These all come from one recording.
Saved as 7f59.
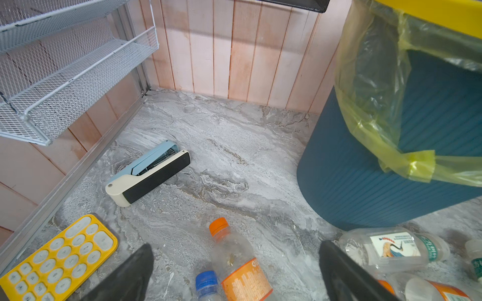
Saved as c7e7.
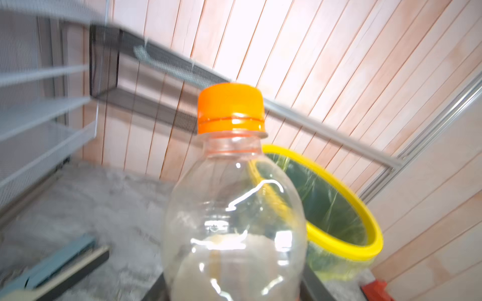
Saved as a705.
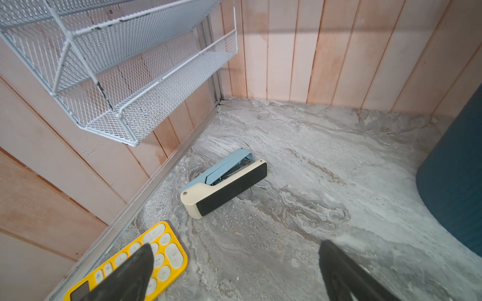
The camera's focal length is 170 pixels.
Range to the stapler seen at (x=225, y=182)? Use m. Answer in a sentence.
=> The distance between the lens and the stapler seen at (x=225, y=182) is 0.272 meters.
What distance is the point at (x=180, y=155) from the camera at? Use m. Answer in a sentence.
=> The point at (x=180, y=155) appears at a camera distance of 0.392 meters.
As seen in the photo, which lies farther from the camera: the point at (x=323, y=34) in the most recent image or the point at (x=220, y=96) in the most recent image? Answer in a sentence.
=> Of the point at (x=323, y=34) in the most recent image and the point at (x=220, y=96) in the most recent image, the one with the larger depth is the point at (x=220, y=96) in the most recent image.
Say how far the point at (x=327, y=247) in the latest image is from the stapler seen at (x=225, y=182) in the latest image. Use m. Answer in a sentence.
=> Measured point to point, the point at (x=327, y=247) in the latest image and the stapler seen at (x=225, y=182) in the latest image are 0.196 meters apart.
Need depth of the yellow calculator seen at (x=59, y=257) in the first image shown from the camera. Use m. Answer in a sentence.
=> The scene depth at the yellow calculator seen at (x=59, y=257) in the first image shown is 0.243 meters.
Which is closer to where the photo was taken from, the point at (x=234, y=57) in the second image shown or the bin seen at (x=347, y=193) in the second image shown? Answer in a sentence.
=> In the comparison between the point at (x=234, y=57) in the second image shown and the bin seen at (x=347, y=193) in the second image shown, the closer to the camera is the bin seen at (x=347, y=193) in the second image shown.
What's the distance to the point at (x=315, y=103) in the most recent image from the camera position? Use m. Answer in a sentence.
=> The point at (x=315, y=103) in the most recent image sits 0.486 meters from the camera.
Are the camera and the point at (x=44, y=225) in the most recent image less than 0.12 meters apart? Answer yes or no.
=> no
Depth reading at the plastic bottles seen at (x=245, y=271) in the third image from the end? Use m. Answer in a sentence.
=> The distance between the lens and the plastic bottles seen at (x=245, y=271) in the third image from the end is 0.217 meters.
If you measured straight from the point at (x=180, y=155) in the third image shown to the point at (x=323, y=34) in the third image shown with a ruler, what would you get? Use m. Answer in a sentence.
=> The distance of the point at (x=180, y=155) in the third image shown from the point at (x=323, y=34) in the third image shown is about 0.420 meters.
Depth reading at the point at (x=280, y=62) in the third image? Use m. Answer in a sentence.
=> The scene depth at the point at (x=280, y=62) in the third image is 0.459 meters.
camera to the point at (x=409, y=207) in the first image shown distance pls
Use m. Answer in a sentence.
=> From where the picture was taken, the point at (x=409, y=207) in the first image shown is about 0.226 meters away.
